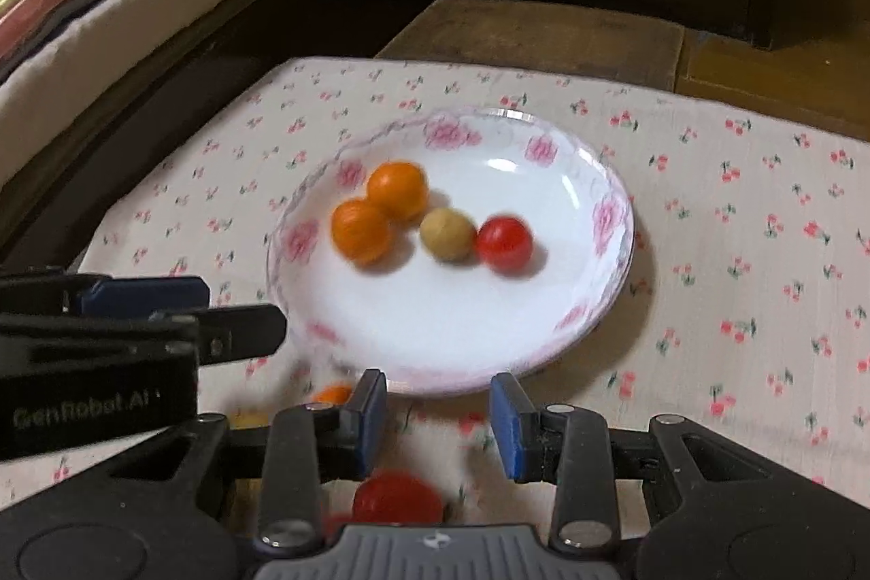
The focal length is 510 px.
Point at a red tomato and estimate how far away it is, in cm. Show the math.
Position in the image: (505, 243)
Opposite edges: (477, 237), (532, 251)
Size in pixels = sqrt((532 - 477)**2 + (251 - 237)**2) = 57 px
Physical size ~ 2.8 cm
Depth = focal length * physical size / size in pixels = 510 * 2.8 / 57 = 25.1 cm
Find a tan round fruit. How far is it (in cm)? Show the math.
Position in the image: (448, 233)
Opposite edges: (421, 222), (472, 247)
Size in pixels = sqrt((472 - 421)**2 + (247 - 222)**2) = 57 px
Physical size ~ 2.9 cm
Depth = focal length * physical size / size in pixels = 510 * 2.9 / 57 = 25.9 cm
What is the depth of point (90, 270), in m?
0.31
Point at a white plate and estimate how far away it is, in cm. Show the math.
Position in the image: (440, 328)
Opposite edges: (270, 292), (631, 211)
Size in pixels = sqrt((631 - 270)**2 + (292 - 211)**2) = 370 px
Physical size ~ 18.0 cm
Depth = focal length * physical size / size in pixels = 510 * 18.0 / 370 = 24.8 cm
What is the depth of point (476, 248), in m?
0.26
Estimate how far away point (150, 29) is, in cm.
34.8
